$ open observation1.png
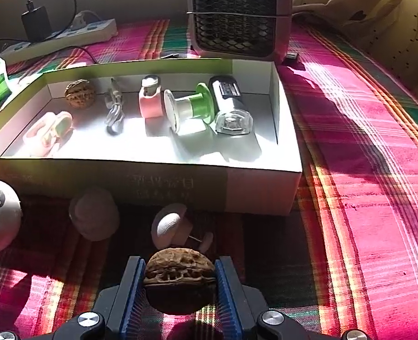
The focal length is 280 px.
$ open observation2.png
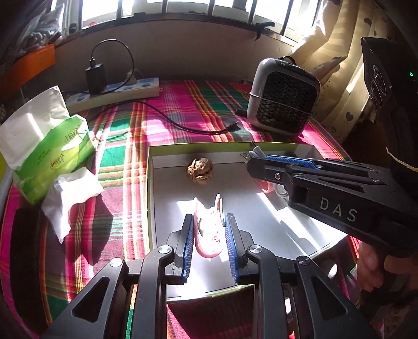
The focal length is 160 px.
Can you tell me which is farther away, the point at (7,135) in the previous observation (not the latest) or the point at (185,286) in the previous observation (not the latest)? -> point at (7,135) in the previous observation (not the latest)
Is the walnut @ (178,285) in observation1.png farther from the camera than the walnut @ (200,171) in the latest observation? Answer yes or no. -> no
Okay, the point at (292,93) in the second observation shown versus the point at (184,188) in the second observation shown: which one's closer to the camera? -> point at (184,188) in the second observation shown
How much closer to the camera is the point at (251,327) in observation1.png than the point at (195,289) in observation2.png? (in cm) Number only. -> 4
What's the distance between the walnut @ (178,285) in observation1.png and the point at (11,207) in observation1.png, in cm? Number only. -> 11
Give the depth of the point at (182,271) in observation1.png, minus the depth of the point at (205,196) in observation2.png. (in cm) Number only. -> -7
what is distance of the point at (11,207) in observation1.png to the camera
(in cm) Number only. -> 13
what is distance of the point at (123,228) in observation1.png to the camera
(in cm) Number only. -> 15
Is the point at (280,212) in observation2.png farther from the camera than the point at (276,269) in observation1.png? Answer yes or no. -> yes
